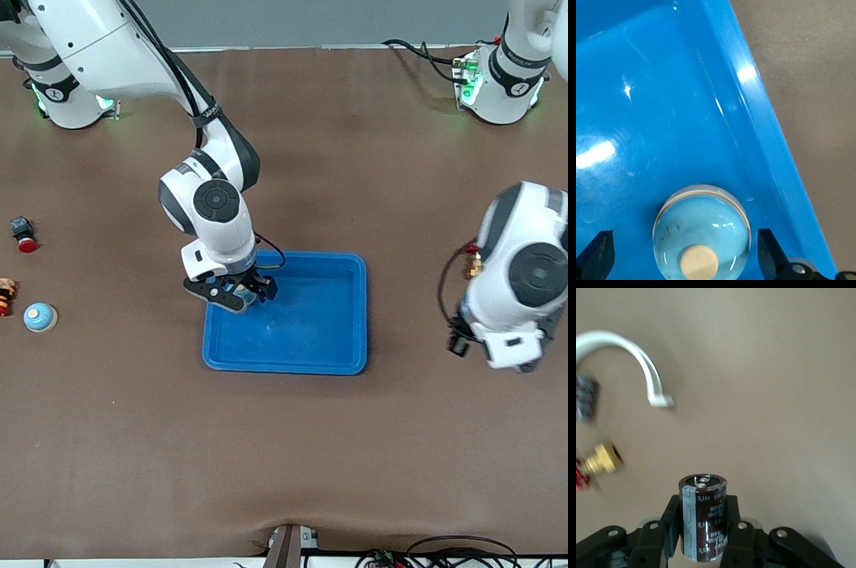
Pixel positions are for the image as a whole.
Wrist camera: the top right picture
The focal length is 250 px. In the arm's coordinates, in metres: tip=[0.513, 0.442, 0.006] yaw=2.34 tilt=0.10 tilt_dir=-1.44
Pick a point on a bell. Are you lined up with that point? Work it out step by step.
Bell: at (702, 241)
Going straight down, the gripper lands at: (685, 234)
Error right in the image ≈ 0.013 m
Error up in the image ≈ 0.009 m, ignoring height (the point only appears below the landing spot because of the viewpoint)
Image right, in the arm's axes = (cos(yaw), sin(yaw)) = (cos(2.34), sin(2.34)) = (-0.696, 0.718)
Image up, in the arm's axes = (-sin(yaw), cos(yaw)) = (-0.718, -0.696)
Move = error right * image right + error up * image up = 0.013 * (-0.696, 0.718) + 0.009 * (-0.718, -0.696) = (-0.016, 0.003) m
Goal = tip + move = (0.513, 0.442) + (-0.016, 0.003) = (0.497, 0.445) m
Length of the move = sqrt((-0.016)^2 + 0.003^2) = 0.016 m
Lined up (within 0.02 m)? 0.016 < 0.02, so yes
